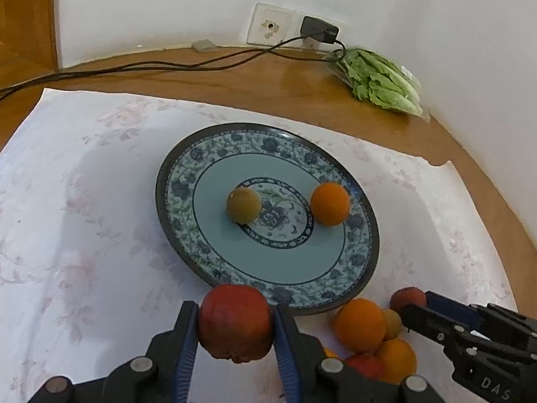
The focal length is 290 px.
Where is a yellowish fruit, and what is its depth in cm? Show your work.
Location: (243, 201)
Opposite edges: (240, 224), (247, 187)
Apparent size = √((247 - 240)² + (224 - 187)²) = 38 px
Actual size ≈ 2.5 cm
Distance = focal length × actual size / apparent size = 290 × 2.5 / 38 = 19.1 cm
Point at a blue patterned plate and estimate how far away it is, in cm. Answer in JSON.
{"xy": [305, 264], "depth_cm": 19.7}
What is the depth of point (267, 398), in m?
0.146
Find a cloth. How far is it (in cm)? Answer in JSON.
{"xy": [62, 275], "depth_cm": 15.5}
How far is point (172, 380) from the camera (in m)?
0.073
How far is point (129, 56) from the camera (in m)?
0.347
